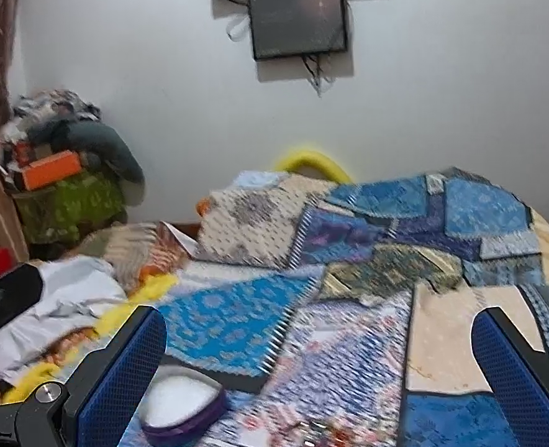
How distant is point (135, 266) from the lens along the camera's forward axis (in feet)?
3.803

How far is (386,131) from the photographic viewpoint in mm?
1542

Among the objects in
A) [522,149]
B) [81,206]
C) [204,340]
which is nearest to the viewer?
[204,340]

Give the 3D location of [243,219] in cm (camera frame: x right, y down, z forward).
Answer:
(-7.0, -0.9, 85.1)

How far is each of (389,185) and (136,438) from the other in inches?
33.75

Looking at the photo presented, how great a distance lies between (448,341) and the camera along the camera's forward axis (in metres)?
0.395

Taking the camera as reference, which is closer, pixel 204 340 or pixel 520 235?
pixel 204 340

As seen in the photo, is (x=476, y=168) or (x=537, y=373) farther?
(x=476, y=168)

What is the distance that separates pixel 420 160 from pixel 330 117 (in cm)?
43.3

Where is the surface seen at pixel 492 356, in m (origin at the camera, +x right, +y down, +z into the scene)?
(0.062, 0.040, 0.094)

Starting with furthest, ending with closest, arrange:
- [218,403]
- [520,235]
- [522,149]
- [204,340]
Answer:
[522,149] → [520,235] → [204,340] → [218,403]

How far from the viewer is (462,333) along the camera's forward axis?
0.406 m

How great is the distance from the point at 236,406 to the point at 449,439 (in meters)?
0.227

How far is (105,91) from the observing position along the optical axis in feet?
5.897

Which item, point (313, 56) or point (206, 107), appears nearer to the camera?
point (313, 56)

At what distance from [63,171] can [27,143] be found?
278mm

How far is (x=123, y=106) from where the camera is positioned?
71.01 inches

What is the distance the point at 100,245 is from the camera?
4.198 feet

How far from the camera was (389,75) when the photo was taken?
4.725 feet

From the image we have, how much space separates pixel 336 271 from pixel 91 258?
2.757 ft

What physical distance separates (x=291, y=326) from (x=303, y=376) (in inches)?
5.37

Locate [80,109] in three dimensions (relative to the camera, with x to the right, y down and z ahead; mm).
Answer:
(-971, -543, 1666)

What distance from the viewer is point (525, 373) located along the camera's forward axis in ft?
0.245
